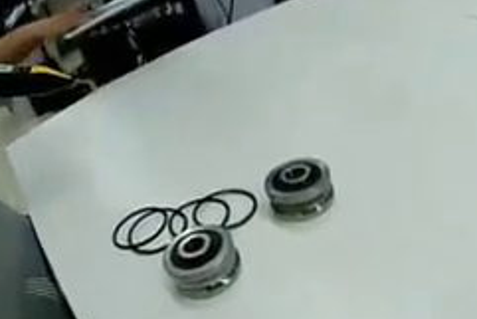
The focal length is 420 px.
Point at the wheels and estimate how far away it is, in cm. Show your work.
Pixel: (297, 187)
Opposite edges: (268, 197), (332, 181)
Size in the image = sqrt((332 - 268)^2 + (197 - 181)^2) = 66 px
Physical size ≈ 3.9 cm
Depth = focal length * physical size / size in the image = 420 * 3.9 / 66 = 24.8 cm
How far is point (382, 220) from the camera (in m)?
0.232
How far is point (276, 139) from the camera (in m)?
0.343
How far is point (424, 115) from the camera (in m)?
0.315
